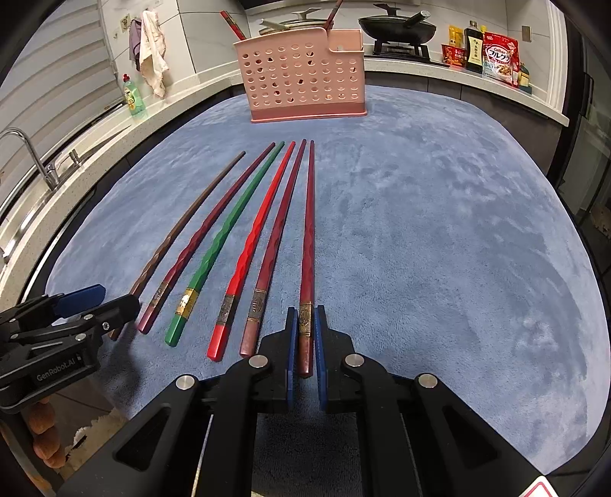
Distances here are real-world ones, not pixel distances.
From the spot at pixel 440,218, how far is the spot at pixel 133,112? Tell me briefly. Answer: I'd say 47.9 in.
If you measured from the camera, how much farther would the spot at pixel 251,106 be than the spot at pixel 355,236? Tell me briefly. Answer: 6.1 in, approximately.
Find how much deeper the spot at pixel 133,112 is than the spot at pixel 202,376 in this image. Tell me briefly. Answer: Around 23.3 in deeper.
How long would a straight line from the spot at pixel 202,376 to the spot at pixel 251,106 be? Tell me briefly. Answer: Roughly 14.5 in.
